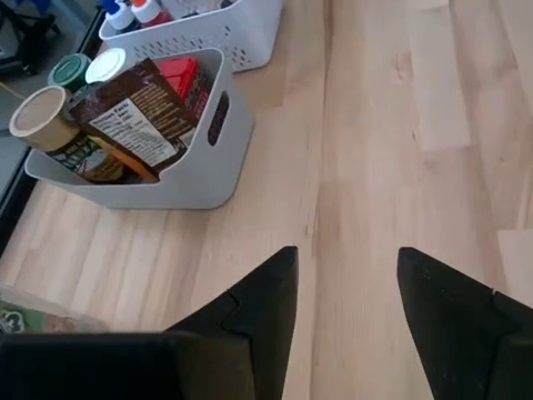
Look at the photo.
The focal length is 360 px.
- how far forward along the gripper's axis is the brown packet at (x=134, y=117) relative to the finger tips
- 8.3 inches
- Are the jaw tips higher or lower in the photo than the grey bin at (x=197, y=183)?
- lower
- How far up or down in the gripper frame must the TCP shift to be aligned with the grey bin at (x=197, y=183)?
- down by 1.4 inches
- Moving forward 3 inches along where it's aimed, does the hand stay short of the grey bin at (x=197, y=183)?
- yep
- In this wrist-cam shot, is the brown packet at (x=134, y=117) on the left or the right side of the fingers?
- left
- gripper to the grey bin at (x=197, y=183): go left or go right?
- left
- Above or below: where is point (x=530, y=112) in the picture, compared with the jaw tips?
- above
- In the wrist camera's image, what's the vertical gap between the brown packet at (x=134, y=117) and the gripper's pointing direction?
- up by 0.8 inches
